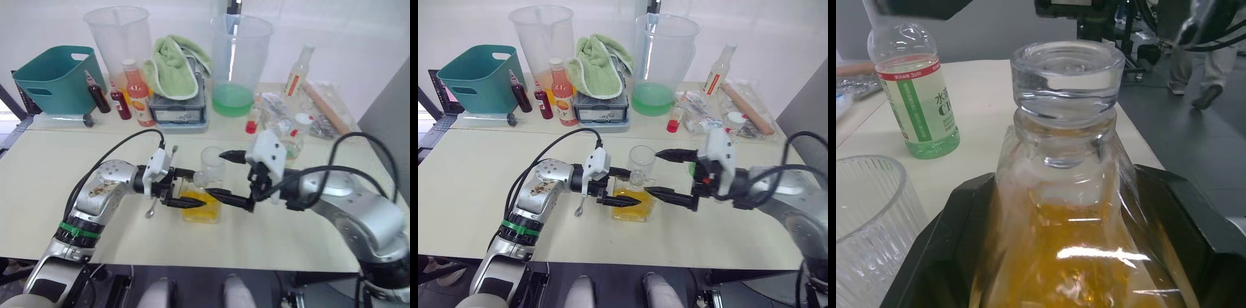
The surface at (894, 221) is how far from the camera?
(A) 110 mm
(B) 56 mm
A
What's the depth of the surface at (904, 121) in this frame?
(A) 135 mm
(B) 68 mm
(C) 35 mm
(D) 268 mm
D
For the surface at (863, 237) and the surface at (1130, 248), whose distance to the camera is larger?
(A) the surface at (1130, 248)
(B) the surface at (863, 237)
B
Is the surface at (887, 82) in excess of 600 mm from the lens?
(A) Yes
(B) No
B
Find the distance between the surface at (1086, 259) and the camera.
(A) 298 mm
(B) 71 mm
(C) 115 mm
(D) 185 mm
B
